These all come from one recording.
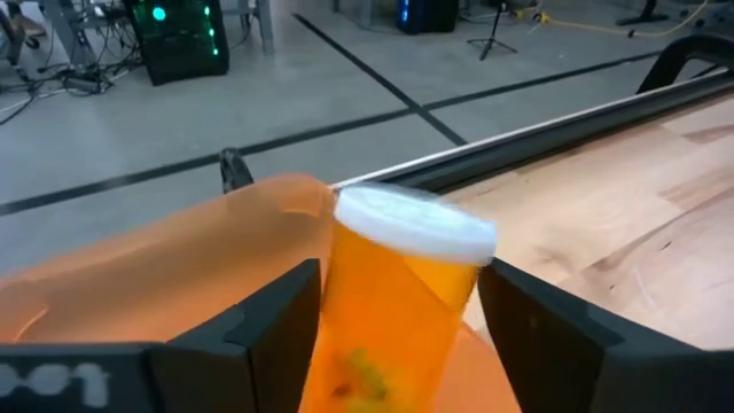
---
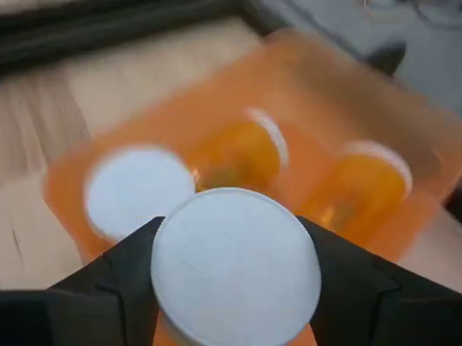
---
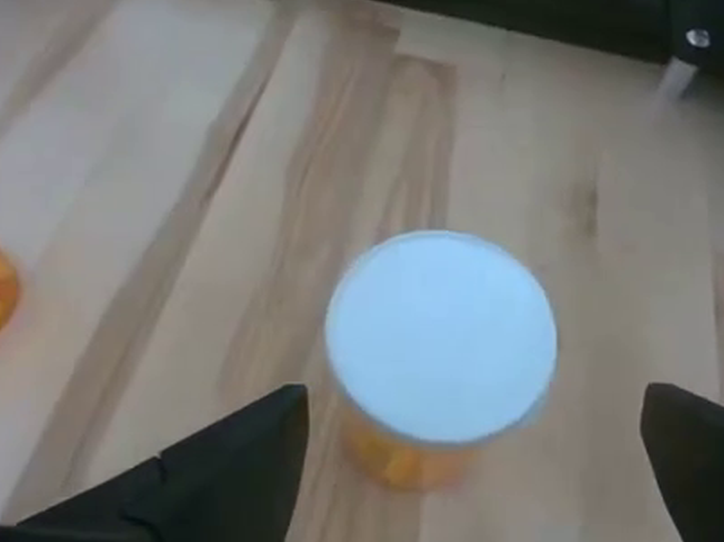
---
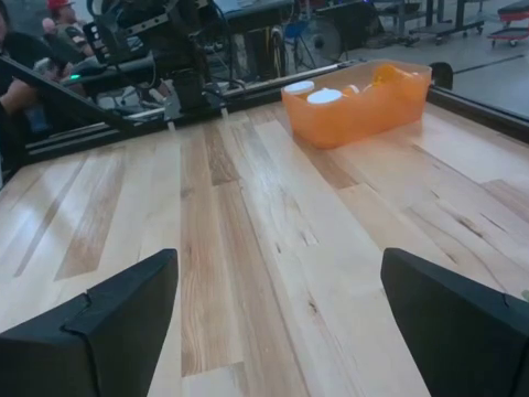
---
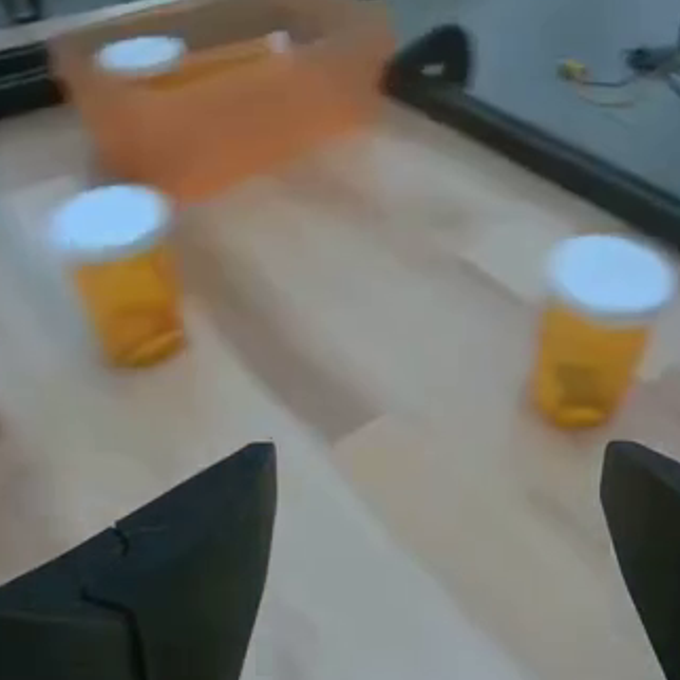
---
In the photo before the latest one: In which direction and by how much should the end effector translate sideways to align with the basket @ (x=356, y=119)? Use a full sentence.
Laterally, the basket @ (x=356, y=119) lies away from the gripper tips by 13.7 cm right.
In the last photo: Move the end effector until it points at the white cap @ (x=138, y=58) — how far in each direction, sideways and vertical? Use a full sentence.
The horizontal and vertical correction to target the white cap @ (x=138, y=58) is 14.6 cm left and 7.6 cm up.
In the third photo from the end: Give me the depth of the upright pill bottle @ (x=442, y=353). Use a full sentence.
The range from the camera to the upright pill bottle @ (x=442, y=353) is 10.9 cm.
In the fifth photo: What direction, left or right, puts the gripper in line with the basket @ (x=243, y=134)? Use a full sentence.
To reach the basket @ (x=243, y=134), the hand has to go left.
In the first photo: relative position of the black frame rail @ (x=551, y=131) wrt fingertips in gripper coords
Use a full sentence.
I can touch the black frame rail @ (x=551, y=131) with my fingertips by moving 14.8 cm right, 1.0 cm up and 23.1 cm forward.
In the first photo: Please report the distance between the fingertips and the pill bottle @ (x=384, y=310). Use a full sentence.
The pill bottle @ (x=384, y=310) is located 1.4 cm from the end effector's fingertips.
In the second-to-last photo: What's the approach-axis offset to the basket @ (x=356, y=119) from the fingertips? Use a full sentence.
The fingertips would draw level with the basket @ (x=356, y=119) after a forward move of 39.6 cm.
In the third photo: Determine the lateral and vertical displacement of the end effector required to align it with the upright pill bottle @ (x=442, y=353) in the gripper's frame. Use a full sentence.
In the plane at right angles to the fingers, the tool must move to align with the upright pill bottle @ (x=442, y=353) by 0.7 cm left and 0.9 cm up.
